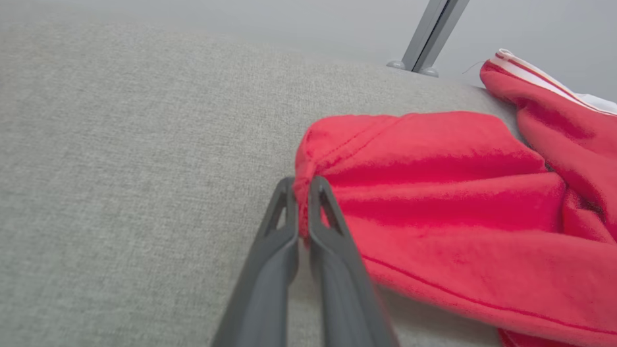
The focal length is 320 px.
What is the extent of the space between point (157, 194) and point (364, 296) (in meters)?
0.12

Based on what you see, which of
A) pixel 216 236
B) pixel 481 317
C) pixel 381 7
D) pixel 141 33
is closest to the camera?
pixel 481 317

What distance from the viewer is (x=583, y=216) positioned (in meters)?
0.16

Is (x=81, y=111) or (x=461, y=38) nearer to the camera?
(x=81, y=111)

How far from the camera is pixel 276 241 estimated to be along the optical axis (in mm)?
78

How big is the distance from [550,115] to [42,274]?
0.34 meters

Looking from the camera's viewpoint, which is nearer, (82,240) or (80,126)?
(82,240)

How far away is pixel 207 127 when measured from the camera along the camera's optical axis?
7.64 inches

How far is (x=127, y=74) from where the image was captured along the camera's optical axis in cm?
21.7

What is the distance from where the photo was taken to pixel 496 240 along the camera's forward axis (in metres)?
0.13

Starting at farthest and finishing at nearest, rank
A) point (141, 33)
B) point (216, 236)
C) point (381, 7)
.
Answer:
point (381, 7) → point (141, 33) → point (216, 236)

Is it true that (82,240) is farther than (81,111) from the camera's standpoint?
No

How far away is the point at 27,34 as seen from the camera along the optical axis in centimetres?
23.2

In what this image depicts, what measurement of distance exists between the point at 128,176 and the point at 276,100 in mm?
109

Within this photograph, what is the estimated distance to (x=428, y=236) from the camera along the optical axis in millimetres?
141

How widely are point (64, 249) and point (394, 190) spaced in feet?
0.47

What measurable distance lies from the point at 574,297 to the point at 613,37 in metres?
0.69

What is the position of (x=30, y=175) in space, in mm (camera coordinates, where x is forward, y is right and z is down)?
(150, -132, 1)

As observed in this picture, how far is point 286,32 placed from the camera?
22.68 inches

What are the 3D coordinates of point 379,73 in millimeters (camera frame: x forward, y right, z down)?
(303, 67, -95)

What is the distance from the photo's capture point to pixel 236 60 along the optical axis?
0.26 m

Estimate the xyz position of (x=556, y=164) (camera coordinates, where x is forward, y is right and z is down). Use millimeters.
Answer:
(202, 159, -5)

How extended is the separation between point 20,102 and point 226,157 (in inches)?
4.90
